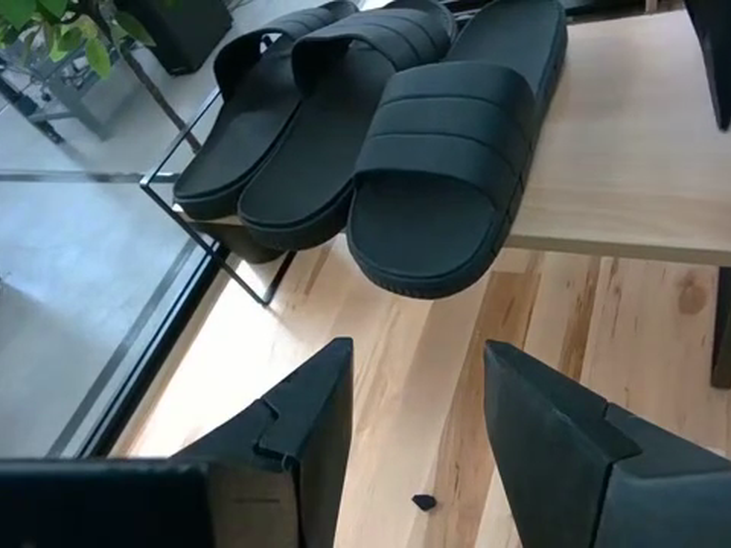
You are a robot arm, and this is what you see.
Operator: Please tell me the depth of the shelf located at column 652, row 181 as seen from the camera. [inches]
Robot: Around 9.6 in.
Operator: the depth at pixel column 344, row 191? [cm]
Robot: About 29.8 cm.
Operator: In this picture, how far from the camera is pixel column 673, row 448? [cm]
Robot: It's about 6.1 cm away.
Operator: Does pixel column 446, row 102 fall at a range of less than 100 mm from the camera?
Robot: no
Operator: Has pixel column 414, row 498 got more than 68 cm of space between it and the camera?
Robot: no
